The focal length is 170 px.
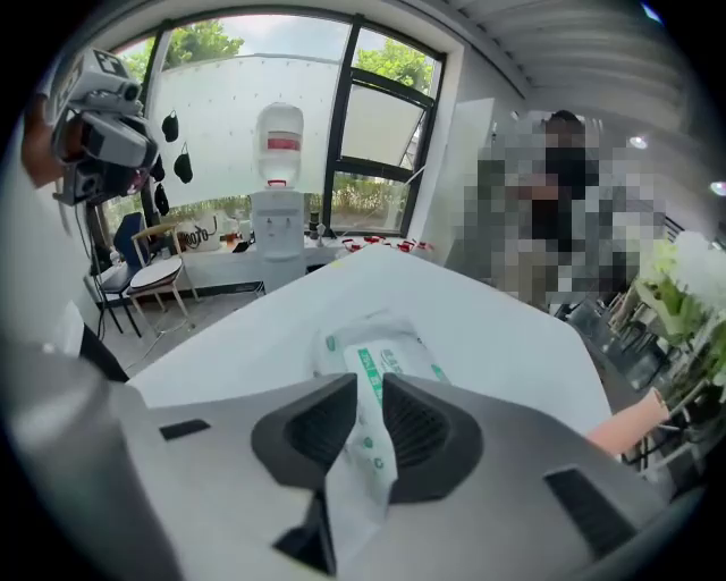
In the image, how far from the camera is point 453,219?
1.30 m

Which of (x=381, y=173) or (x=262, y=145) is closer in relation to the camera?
(x=262, y=145)

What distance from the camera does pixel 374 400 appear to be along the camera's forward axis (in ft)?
0.42

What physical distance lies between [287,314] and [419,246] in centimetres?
145.6

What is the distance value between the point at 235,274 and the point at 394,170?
1742 millimetres

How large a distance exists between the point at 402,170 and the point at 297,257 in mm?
1342

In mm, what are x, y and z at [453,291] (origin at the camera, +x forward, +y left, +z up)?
(377, -200, -8)

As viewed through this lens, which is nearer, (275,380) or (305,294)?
(275,380)

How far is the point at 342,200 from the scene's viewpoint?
156.2cm

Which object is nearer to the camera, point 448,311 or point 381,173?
point 448,311

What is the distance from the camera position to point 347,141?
4.084 feet

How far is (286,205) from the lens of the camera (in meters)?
0.87

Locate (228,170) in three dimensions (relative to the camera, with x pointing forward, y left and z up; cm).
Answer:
(101.8, 117.2, 98.0)

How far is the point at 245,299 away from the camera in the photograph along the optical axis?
1324mm

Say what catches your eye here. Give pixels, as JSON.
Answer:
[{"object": "pack", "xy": [388, 344]}]

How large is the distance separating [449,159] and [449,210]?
0.48 meters

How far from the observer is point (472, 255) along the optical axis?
1.53 metres

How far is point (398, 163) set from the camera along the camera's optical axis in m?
1.55
